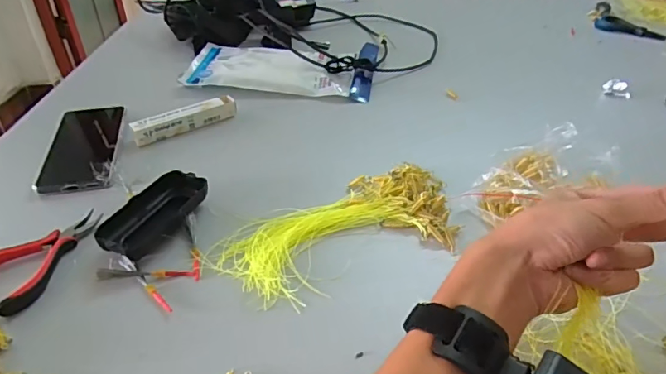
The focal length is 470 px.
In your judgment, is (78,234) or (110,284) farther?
(78,234)

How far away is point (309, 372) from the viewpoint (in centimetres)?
33.5

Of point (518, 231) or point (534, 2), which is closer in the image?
point (518, 231)

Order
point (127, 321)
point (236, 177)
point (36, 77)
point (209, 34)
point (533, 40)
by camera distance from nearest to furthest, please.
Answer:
point (127, 321)
point (236, 177)
point (209, 34)
point (533, 40)
point (36, 77)

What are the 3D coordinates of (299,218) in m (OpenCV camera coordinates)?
(-0.032, 0.031, 0.448)

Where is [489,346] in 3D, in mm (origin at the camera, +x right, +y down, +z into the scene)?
(85, 86, 253)

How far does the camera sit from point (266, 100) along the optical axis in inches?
25.18

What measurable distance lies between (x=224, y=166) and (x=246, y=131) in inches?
2.22

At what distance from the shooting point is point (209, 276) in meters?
0.399

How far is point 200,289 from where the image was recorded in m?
0.388

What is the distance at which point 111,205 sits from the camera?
45.9 centimetres

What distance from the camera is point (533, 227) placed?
0.296m

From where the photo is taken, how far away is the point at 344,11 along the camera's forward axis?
0.933 m

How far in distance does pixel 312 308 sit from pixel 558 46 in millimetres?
765

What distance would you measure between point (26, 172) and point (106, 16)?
6.217 ft

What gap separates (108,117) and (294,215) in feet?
0.950

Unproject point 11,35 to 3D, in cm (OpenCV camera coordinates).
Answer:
(-116.1, -54.9, 168.7)

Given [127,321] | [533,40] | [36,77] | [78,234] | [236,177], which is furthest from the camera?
[36,77]

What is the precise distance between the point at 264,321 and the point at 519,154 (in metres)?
0.351

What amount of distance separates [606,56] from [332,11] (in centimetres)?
51.2

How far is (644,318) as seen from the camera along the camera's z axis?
14.62 inches

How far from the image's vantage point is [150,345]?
348mm

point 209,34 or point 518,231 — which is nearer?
point 518,231
